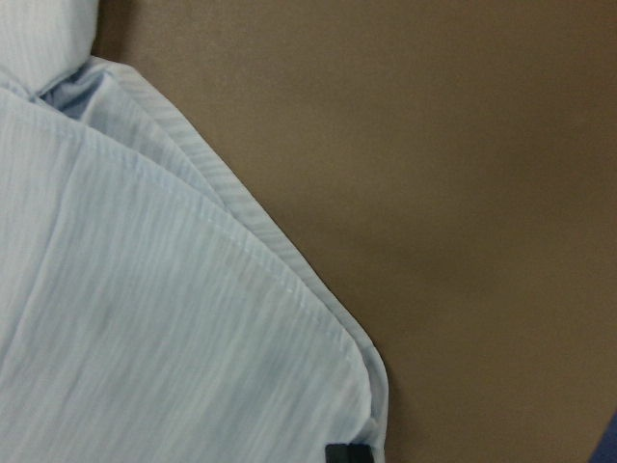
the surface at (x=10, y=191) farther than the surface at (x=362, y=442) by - 1.0 inches
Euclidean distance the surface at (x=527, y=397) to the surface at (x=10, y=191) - 8.7 inches
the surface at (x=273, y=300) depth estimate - 6.7 inches
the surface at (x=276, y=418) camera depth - 6.7 inches
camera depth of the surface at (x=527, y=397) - 6.2 inches
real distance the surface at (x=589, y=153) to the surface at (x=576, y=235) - 1.1 inches
